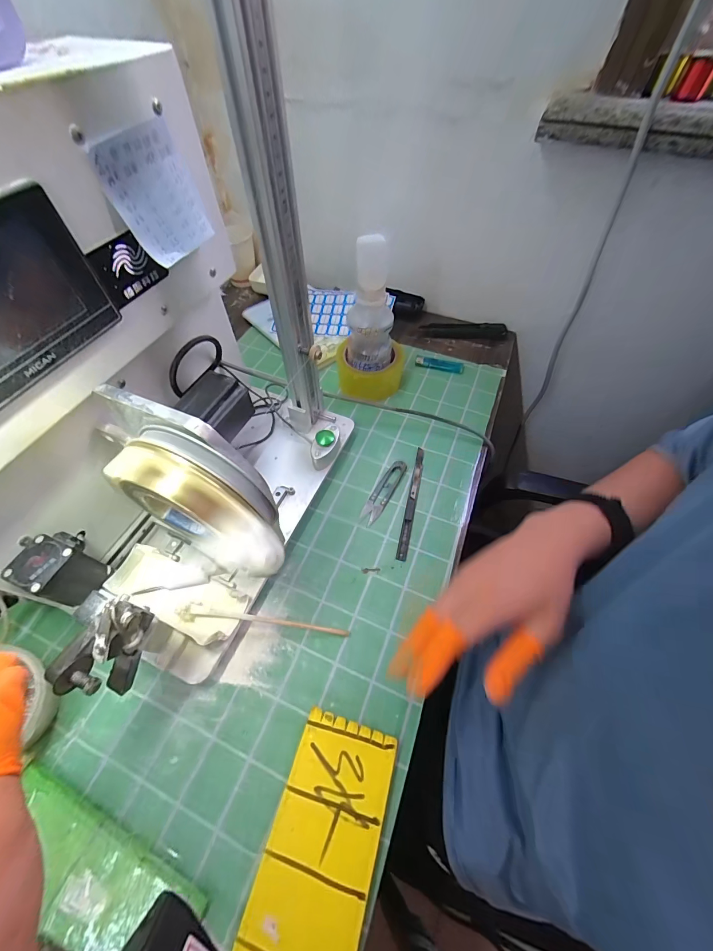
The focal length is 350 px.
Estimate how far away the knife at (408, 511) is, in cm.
44.1
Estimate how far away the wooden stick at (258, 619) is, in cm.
34.2
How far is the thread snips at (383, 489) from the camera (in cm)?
44.3
